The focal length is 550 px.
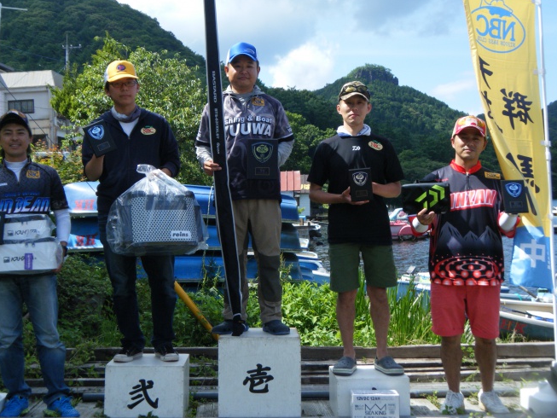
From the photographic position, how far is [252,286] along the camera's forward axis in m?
7.06

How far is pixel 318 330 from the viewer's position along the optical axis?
6.02 m

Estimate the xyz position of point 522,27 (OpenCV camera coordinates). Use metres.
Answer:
(2.08, -1.55, 4.77)

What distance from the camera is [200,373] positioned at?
4623 millimetres

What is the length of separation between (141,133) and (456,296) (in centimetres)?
240

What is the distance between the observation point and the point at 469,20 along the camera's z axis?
464cm

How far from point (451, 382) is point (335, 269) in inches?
41.8

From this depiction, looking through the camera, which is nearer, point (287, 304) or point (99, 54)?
point (287, 304)

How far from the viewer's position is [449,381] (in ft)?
12.4

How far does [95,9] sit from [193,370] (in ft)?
274

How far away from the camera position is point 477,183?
148 inches

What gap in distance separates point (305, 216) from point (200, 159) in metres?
66.6

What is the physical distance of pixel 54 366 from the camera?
3621 mm

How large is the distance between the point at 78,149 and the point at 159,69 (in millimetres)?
8426

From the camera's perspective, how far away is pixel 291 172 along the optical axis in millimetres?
48369

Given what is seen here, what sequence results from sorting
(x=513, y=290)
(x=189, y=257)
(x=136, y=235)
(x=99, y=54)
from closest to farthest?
(x=136, y=235) → (x=189, y=257) → (x=513, y=290) → (x=99, y=54)

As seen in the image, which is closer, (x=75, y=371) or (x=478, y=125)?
(x=478, y=125)

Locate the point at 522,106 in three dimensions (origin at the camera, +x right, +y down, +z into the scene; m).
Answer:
(2.02, -0.85, 4.63)

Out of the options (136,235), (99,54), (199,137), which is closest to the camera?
(136,235)

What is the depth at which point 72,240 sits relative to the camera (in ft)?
25.3

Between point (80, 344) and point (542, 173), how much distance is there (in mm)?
4285

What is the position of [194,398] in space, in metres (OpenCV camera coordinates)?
(-0.61, 1.37, 3.98)

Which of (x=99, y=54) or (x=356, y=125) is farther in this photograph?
(x=99, y=54)
